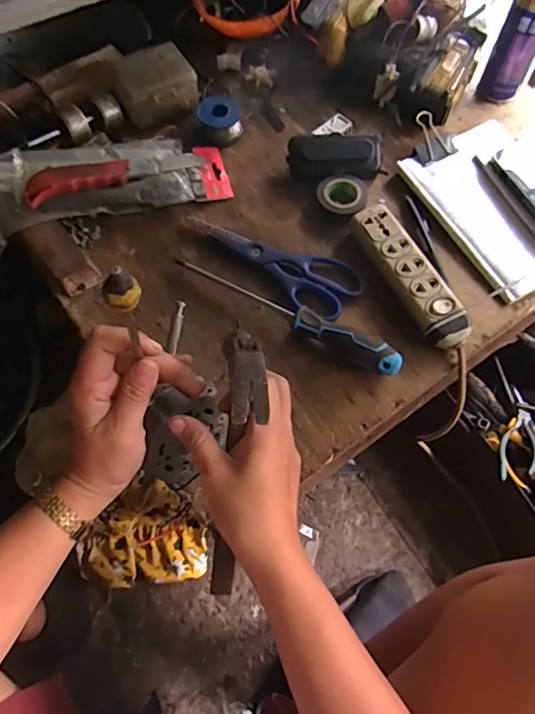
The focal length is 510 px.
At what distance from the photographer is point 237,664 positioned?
0.689 meters

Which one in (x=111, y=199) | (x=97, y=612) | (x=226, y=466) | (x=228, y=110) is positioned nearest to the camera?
(x=226, y=466)

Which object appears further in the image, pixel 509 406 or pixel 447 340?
pixel 509 406

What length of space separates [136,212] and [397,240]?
29.7 cm

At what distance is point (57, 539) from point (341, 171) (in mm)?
481

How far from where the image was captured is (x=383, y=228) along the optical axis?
1.798ft

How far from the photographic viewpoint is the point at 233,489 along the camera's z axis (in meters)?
0.340

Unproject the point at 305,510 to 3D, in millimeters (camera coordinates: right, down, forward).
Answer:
(57, 234, 776)

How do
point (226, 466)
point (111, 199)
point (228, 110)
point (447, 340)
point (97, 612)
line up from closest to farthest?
point (226, 466), point (447, 340), point (111, 199), point (228, 110), point (97, 612)

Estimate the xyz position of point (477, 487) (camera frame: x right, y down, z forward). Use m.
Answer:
(0.309, 0.192, 0.749)

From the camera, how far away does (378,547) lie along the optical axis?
29.57 inches

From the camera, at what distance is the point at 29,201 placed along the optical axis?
0.542 metres

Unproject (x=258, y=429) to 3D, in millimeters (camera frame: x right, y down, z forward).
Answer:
(-6, 50, 354)

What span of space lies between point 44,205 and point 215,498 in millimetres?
389

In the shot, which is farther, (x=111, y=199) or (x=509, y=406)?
(x=509, y=406)

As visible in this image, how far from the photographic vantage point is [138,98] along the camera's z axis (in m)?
0.603

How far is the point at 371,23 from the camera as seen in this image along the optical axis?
24.54 inches

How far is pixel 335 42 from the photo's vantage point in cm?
63.1

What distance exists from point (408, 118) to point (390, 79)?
0.051 m

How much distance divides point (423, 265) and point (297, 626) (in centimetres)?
36.9

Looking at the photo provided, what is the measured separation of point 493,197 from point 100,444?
1.642ft

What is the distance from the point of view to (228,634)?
70.5 centimetres

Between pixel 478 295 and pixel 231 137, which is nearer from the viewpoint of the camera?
pixel 478 295
